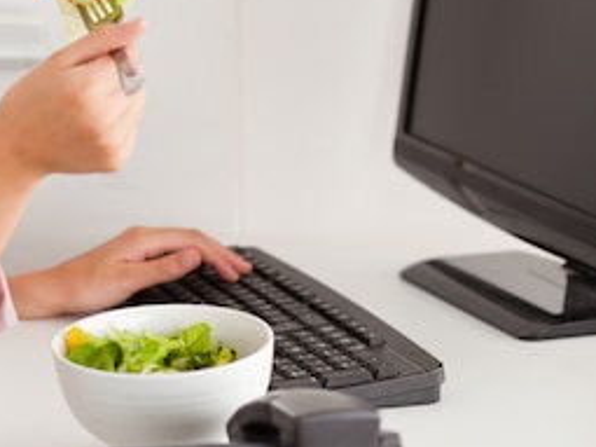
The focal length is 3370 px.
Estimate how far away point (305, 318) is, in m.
2.090
